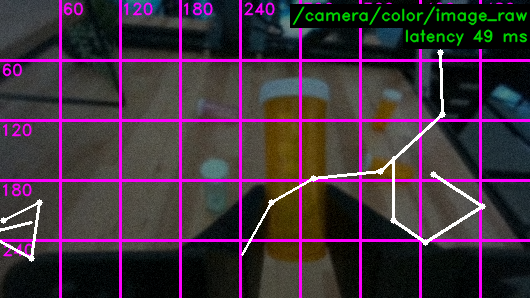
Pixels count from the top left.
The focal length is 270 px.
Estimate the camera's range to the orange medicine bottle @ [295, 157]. around 0.094 m
